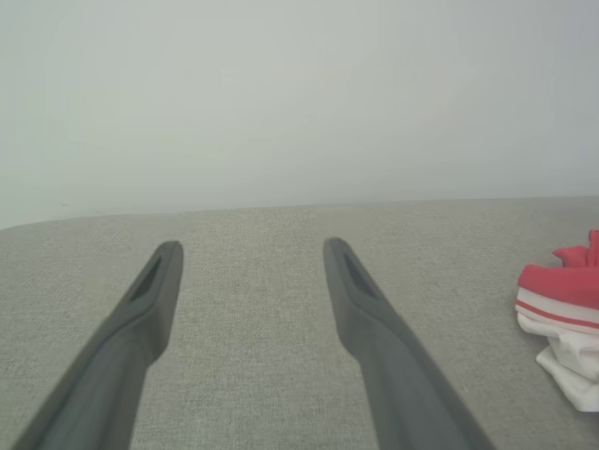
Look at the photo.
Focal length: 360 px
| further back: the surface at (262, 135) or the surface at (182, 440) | The surface at (262, 135) |
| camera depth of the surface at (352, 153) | 61.0 cm |
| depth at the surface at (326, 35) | 52.1 cm |
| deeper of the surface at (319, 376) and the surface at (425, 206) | The surface at (425, 206) |
